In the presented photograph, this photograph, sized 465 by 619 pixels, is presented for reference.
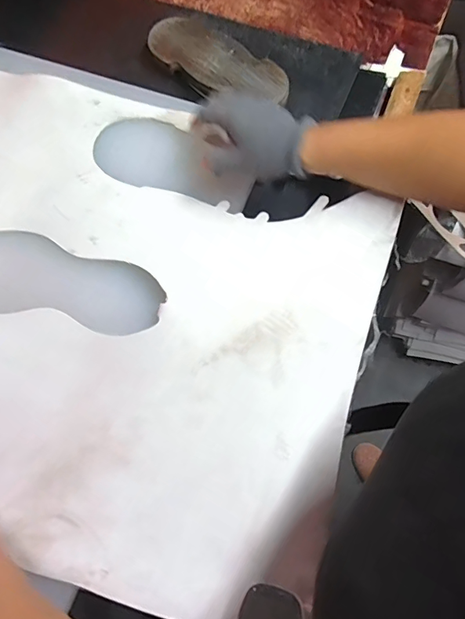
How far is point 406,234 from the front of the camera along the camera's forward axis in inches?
31.50

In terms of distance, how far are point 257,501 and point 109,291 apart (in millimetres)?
252

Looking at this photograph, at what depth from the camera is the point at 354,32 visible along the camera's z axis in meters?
0.630

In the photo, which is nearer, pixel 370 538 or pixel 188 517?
pixel 370 538

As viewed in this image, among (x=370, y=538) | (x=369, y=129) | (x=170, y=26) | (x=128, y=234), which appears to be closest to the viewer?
(x=370, y=538)

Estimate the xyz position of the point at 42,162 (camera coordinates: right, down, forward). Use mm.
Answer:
(-219, -170, 526)

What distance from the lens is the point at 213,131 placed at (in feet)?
1.462

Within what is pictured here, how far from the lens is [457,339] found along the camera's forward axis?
1.130m

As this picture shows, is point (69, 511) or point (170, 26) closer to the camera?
point (69, 511)

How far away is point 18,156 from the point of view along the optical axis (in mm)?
528

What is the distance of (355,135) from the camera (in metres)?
0.392

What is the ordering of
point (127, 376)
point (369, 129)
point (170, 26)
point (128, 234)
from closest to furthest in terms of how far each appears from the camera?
point (369, 129) < point (127, 376) < point (128, 234) < point (170, 26)

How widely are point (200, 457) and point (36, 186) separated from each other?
35.4cm

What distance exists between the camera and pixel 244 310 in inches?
17.02

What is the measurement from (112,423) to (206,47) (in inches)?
19.02

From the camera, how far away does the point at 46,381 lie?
0.435 m

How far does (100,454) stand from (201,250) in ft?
0.722

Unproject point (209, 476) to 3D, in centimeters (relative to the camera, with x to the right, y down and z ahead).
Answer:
(-2.1, 15.4, 40.9)

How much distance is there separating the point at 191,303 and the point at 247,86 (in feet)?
1.007

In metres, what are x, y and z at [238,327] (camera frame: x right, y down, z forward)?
(0.006, 0.017, 0.430)

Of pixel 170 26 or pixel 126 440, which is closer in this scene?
pixel 126 440

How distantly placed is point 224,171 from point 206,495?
1.035 feet

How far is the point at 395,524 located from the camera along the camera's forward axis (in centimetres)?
23.1
